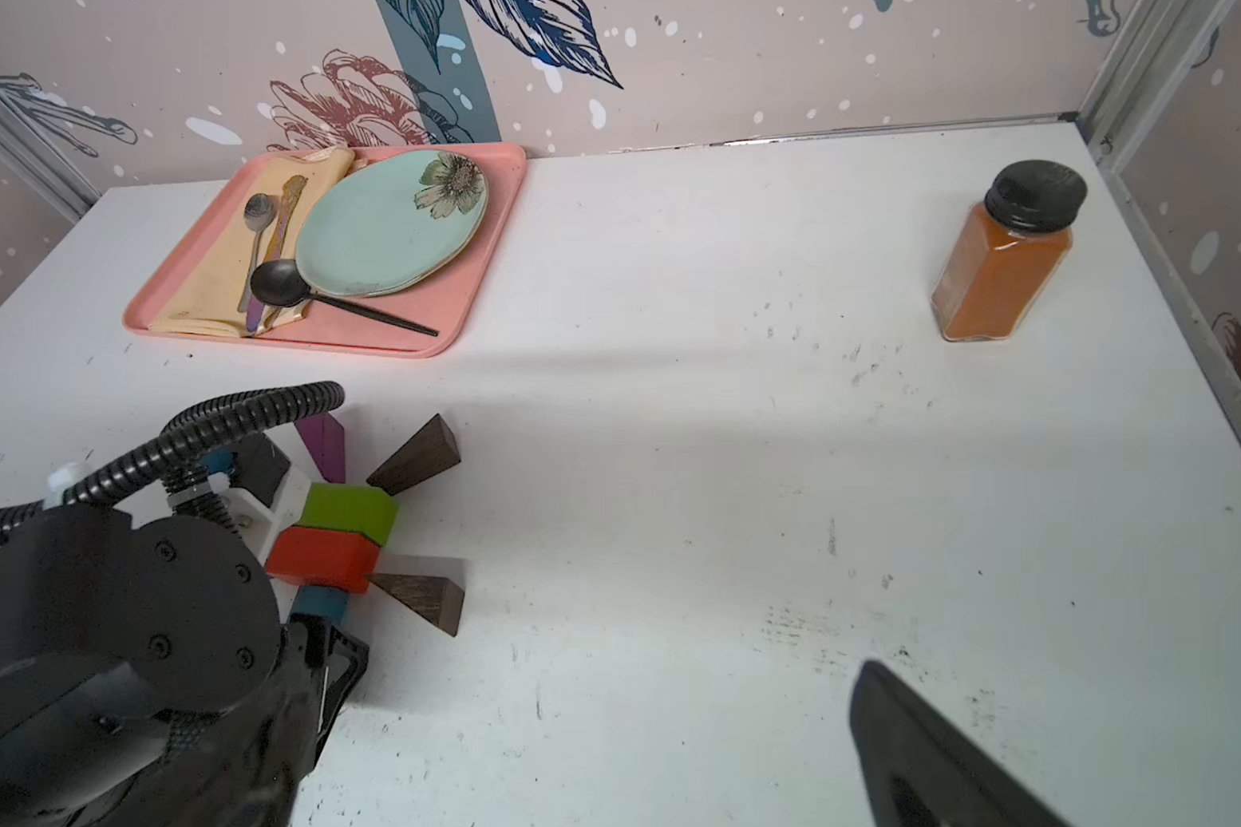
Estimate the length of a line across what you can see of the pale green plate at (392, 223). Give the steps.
True span ≈ 19.5 cm
Edges: (301, 272), (483, 176)
Span in pixels = √((483 - 301)² + (272 - 176)²) = 206 px
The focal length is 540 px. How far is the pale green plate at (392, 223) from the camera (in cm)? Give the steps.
Depth = focal length × true span / span in pixels = 540 × 19.5 / 206 = 51.1 cm
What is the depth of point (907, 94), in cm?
50.2
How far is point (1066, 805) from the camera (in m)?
0.239
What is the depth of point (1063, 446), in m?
0.321
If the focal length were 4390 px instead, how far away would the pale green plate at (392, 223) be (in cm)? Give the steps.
Depth = focal length × true span / span in pixels = 4390 × 19.5 / 206 = 415.6 cm
